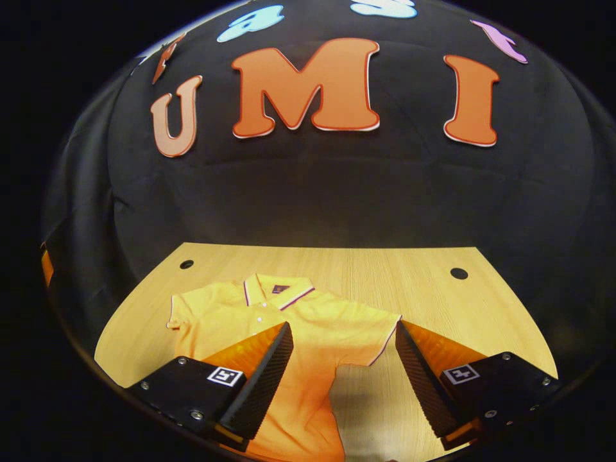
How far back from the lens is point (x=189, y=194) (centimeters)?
59.6
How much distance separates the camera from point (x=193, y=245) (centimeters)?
71.3
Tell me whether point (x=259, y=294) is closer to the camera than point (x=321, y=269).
Yes.
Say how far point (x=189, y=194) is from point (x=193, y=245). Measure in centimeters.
23.3
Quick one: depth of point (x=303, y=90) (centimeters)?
36.1
